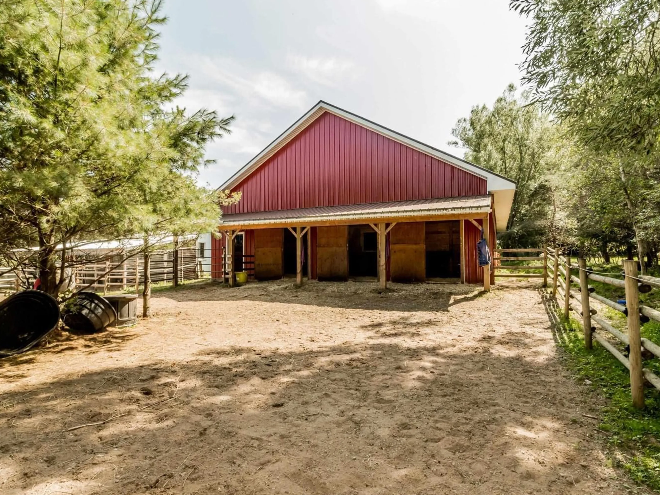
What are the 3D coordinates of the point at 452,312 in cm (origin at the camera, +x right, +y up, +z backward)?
(294, -159, -835)

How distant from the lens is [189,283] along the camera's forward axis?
16.2m

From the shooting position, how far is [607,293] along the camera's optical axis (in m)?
10.4

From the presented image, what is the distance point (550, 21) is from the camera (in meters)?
5.34

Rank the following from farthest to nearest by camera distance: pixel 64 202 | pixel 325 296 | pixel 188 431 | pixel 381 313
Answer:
pixel 325 296
pixel 381 313
pixel 64 202
pixel 188 431

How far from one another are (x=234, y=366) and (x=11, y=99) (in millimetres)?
3930

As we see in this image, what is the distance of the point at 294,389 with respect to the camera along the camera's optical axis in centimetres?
392

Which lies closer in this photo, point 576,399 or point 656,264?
point 576,399

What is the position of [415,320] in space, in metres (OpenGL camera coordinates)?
(1.88, -1.63, -7.56)

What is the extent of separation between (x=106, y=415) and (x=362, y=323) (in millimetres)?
5057

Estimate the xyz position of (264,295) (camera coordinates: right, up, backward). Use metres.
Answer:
(-2.22, -1.63, -11.38)

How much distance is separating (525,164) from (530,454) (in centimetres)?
2709

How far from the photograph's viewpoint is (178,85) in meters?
6.06

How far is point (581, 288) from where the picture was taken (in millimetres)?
5253

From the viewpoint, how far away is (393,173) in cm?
1422

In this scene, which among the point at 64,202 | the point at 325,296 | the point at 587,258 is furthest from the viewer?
the point at 587,258

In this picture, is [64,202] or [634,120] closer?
[64,202]

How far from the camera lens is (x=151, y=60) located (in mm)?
5611

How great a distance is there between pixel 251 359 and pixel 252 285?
9.18m

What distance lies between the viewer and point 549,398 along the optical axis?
369cm

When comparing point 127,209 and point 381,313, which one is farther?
point 381,313

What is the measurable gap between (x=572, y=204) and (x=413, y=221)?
14310mm

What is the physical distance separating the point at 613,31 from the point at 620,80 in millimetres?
655
